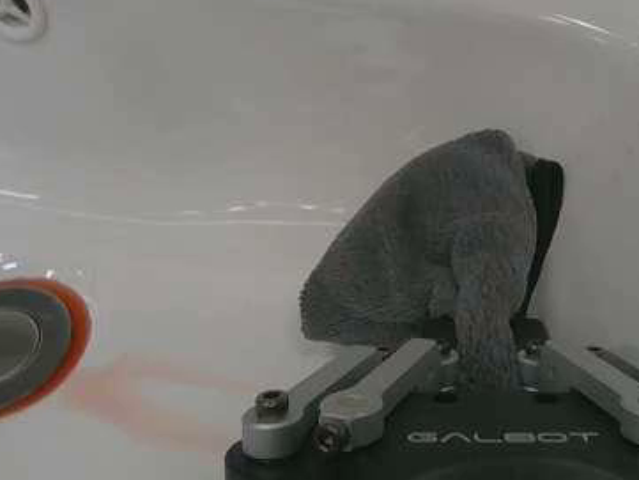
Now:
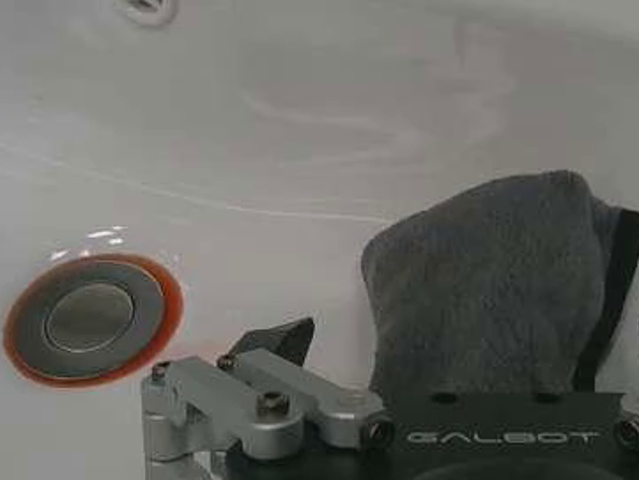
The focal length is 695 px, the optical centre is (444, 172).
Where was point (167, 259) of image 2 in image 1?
[72, 278]
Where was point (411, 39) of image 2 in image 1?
[294, 35]
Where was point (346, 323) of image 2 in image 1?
[259, 328]
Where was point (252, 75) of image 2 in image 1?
[138, 83]
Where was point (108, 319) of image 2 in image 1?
[13, 348]
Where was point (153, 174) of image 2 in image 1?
[49, 193]
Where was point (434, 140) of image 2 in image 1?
[331, 136]
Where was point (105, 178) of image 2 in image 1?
out of view
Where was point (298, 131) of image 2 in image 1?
[193, 137]
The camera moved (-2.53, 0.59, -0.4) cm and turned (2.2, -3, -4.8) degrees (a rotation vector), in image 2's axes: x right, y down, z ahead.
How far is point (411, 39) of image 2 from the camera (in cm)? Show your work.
Same point in image 1: (294, 35)
Lens distortion: small
Without the rotation = (294, 35) rotated by (-2.2, 3, 4.8) degrees = (343, 53)
Disparity in x = 343 - 411 = -68 px
Pixels from centre = 343 - 444 = -101 px
Depth = (focal length * move right - pixels from centre * move ahead) / disparity = (695 * (-2.53) - (-101) * (-0.4)) / (-68) = (-1758.35 - 40.4) / (-68) = -1798.75 / (-68) = 26.5 cm
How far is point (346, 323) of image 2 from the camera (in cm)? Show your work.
Same point in image 1: (259, 328)
Lens distortion: small
Without the rotation = (259, 328) rotated by (-2.2, 3, 4.8) degrees = (283, 340)
Disparity in x = 283 - 346 = -63 px
Pixels from centre = 283 - 444 = -161 px
Depth = (focal length * move right - pixels from centre * move ahead) / disparity = (695 * (-2.53) - (-161) * (-0.4)) / (-63) = (-1758.35 - 64.4) / (-63) = -1822.75 / (-63) = 28.9 cm
